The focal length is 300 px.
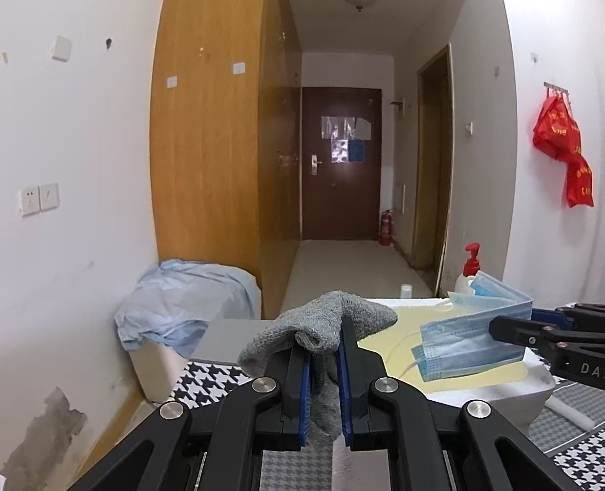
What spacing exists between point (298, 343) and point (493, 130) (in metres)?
1.784

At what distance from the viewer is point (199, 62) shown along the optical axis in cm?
124.4

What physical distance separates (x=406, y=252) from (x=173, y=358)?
2716 millimetres

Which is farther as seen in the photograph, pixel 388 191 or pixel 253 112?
pixel 388 191

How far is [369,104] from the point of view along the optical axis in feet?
11.683

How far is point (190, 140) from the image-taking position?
4.466 ft

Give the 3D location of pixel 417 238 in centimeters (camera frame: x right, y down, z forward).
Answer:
(114.2, -6.7, 285.8)

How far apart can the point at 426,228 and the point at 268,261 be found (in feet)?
5.854

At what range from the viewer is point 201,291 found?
126.9cm

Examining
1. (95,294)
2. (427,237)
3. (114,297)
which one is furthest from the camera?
(427,237)

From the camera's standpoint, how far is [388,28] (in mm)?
2471

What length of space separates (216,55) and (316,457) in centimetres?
157.8

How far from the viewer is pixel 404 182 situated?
10.540 ft

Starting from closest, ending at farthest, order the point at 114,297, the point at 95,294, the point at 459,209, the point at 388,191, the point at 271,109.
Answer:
the point at 95,294 < the point at 114,297 < the point at 271,109 < the point at 459,209 < the point at 388,191

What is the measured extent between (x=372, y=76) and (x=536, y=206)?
3.052m

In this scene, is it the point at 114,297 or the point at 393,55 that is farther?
the point at 393,55

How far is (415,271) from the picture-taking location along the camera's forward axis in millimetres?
2904

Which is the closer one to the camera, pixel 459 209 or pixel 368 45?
pixel 459 209

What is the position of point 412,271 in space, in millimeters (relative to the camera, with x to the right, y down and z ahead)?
(1115, 261, 2906)

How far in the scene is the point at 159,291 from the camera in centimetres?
126.6

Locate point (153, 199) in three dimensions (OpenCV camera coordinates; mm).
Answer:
(-796, -245, 1454)

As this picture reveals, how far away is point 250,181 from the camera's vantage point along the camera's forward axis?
140.4 centimetres

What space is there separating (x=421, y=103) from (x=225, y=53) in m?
2.007
